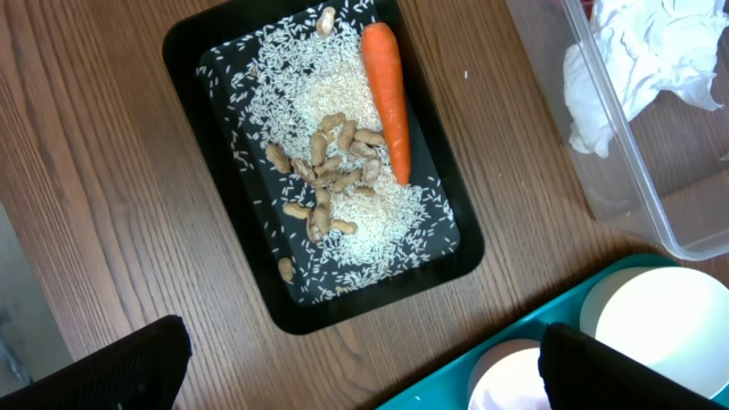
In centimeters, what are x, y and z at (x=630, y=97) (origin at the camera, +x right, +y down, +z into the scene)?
(21.2, -8.7, 29.3)

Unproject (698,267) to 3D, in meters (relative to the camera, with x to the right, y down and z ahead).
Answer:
(0.309, 0.057, 0.339)

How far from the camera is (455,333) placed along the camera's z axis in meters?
0.346

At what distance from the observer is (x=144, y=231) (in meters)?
0.339

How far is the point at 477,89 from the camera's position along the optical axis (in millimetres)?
328

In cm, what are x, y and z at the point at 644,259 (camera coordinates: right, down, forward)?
(25.6, 4.9, 33.7)

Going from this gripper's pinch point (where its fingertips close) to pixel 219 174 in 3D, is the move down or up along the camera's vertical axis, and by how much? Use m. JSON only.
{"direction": "up", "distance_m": 0.060}

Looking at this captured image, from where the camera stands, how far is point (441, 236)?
1.103 ft

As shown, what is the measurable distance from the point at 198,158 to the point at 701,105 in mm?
412

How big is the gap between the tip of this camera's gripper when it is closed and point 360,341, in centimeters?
26.9

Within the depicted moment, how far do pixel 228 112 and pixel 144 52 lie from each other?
91 millimetres

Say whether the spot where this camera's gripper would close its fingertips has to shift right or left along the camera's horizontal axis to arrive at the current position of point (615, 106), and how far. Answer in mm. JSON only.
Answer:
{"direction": "right", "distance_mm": 158}

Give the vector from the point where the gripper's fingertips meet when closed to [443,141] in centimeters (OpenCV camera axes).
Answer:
(6.6, -8.7, 21.3)

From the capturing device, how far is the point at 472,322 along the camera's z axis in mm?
345

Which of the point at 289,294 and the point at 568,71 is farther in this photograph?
the point at 289,294

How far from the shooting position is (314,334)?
0.347m

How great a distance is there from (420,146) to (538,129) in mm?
107

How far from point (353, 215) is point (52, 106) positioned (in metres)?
0.289

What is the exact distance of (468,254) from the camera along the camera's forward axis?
1.066 feet

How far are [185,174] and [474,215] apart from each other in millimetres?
258

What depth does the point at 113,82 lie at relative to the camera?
32.8 cm

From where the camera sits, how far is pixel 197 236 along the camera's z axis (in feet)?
1.112

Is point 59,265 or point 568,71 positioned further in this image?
point 59,265

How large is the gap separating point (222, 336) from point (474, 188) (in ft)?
0.891
